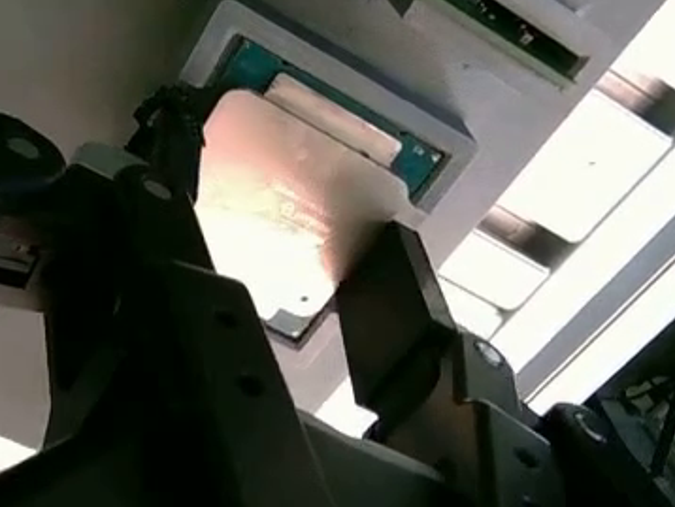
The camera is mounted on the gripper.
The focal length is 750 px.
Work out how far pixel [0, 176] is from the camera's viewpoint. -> about 96 millimeters
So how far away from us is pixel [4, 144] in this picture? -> about 102 millimeters
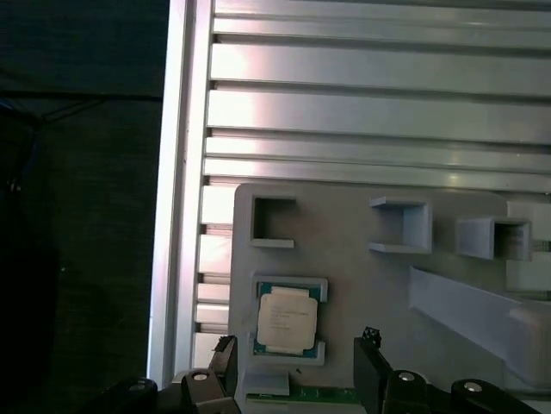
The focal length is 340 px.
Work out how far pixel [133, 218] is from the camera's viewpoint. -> about 1120 millimeters
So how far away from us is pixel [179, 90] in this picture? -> about 281 millimeters
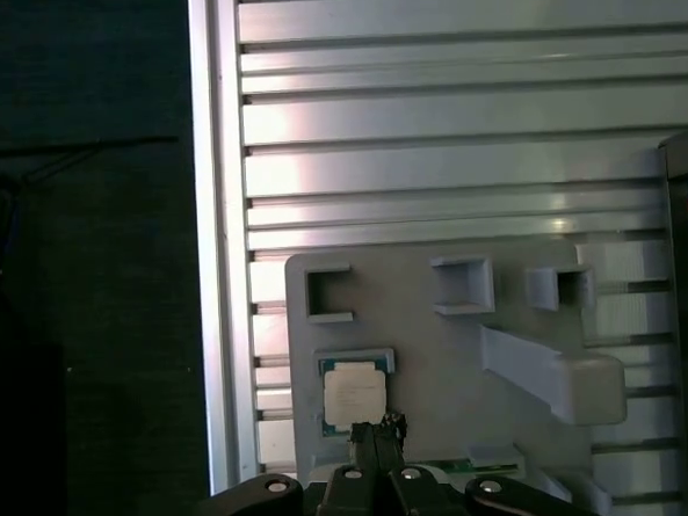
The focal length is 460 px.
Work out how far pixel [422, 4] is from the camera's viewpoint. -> about 354 millimeters
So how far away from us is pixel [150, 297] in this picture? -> about 1176 millimeters
